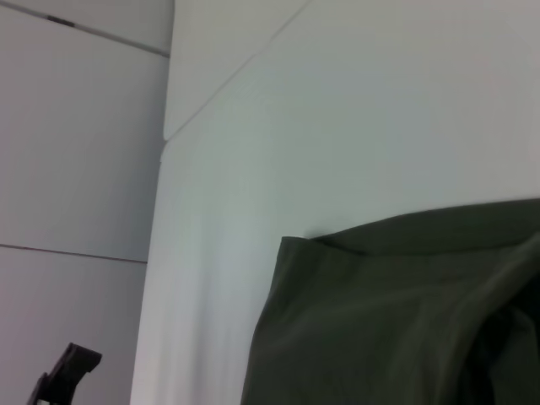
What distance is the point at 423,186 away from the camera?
1.057 feet

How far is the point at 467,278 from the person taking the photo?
27.4 centimetres

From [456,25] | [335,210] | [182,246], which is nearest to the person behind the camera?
[456,25]

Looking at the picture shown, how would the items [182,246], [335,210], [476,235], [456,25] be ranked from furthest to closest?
[182,246] → [335,210] → [456,25] → [476,235]

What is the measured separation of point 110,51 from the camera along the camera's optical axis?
35.76 inches

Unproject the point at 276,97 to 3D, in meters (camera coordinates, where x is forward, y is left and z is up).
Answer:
(0.535, -0.002, 0.112)

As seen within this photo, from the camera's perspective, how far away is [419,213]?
0.32 metres

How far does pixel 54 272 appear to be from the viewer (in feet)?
3.07

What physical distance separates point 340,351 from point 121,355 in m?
0.82

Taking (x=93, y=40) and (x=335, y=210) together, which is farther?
(x=93, y=40)

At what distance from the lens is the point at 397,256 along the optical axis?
322mm

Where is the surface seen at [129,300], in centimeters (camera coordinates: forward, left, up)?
(101.0, 28.5, -18.9)

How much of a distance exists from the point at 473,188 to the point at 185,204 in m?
0.50

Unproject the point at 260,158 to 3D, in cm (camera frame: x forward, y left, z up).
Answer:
(54.1, 1.5, 4.9)

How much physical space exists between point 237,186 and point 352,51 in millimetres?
218

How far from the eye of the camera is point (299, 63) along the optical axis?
50.2 centimetres

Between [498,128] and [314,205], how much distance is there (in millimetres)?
180

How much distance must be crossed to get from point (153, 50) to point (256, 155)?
0.50m

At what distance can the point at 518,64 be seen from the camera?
0.28 metres

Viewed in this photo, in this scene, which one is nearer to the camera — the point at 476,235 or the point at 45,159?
the point at 476,235

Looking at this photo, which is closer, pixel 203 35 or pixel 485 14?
pixel 485 14

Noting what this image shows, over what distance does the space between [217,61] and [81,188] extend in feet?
1.25

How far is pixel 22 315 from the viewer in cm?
92.6
